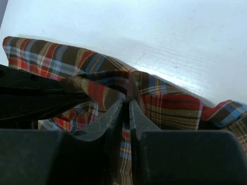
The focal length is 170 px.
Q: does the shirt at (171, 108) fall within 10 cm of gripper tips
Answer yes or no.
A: Yes.
